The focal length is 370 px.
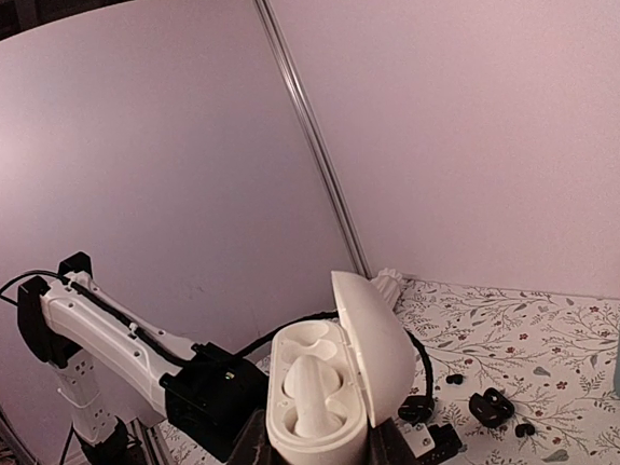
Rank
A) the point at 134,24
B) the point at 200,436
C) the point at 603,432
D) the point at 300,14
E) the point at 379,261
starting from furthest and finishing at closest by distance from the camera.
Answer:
the point at 379,261, the point at 300,14, the point at 134,24, the point at 603,432, the point at 200,436

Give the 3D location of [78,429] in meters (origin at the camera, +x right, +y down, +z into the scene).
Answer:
(-0.370, 0.311, 0.447)

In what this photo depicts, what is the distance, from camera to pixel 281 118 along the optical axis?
94.9 centimetres

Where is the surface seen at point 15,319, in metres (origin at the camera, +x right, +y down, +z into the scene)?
(-0.622, 0.181, 0.590)

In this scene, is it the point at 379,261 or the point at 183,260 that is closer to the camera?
the point at 183,260

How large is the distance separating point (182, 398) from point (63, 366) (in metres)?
0.231

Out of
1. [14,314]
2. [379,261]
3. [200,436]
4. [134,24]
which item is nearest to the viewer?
[200,436]

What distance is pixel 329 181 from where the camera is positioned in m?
1.013

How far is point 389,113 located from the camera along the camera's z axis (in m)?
0.771

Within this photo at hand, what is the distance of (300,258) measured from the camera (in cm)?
97.8

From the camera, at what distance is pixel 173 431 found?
646 millimetres

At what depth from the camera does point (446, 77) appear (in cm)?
62.2

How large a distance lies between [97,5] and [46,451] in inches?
109.86

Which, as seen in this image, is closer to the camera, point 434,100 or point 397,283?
point 434,100

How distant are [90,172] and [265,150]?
1.433 feet

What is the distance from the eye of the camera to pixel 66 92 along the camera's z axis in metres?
0.648

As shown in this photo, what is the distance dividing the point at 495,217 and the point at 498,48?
32.4 cm

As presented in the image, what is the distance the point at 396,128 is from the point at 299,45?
366 mm

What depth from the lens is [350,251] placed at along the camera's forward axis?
1.059 meters

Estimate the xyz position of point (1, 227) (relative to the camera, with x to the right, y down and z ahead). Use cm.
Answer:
(-64.0, -1.3, 57.9)

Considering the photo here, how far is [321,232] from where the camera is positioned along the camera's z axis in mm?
1015

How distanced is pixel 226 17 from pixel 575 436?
1124 mm

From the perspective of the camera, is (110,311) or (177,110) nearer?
(110,311)
